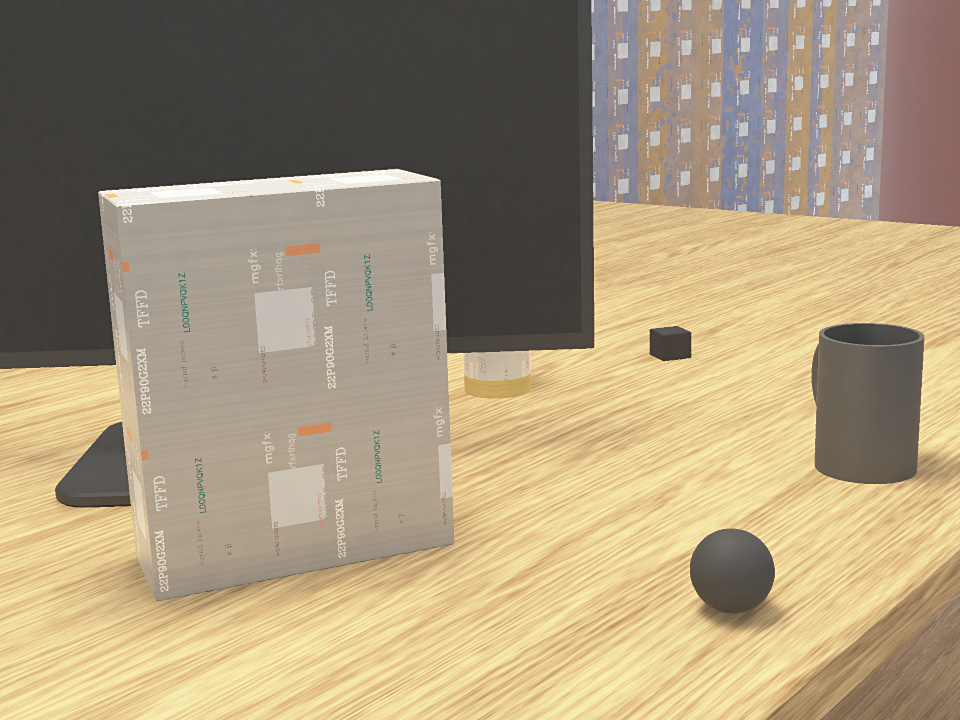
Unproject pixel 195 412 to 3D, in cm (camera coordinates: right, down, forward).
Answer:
(-15.0, 2.8, 68.0)

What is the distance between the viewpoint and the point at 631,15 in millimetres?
4856

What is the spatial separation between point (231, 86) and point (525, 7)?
20.0 cm

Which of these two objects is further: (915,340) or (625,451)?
(625,451)

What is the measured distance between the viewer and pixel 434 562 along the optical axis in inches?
28.94

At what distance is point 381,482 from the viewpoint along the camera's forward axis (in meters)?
0.732

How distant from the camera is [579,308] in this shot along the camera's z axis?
2.929 feet

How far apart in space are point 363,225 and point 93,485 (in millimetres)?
292

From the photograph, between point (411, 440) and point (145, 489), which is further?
point (411, 440)

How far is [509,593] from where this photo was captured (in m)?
0.692

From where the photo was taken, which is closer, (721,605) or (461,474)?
(721,605)

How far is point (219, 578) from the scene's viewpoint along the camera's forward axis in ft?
2.316

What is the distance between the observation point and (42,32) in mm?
840

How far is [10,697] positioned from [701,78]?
4.842m

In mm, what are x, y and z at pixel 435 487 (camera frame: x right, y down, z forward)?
(-26, 74, 746)

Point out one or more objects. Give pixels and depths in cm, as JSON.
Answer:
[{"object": "ball", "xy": [732, 570], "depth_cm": 63.9}, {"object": "box", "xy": [280, 374], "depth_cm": 69.4}]

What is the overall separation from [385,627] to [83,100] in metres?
0.421

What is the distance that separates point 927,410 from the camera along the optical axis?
0.988 m
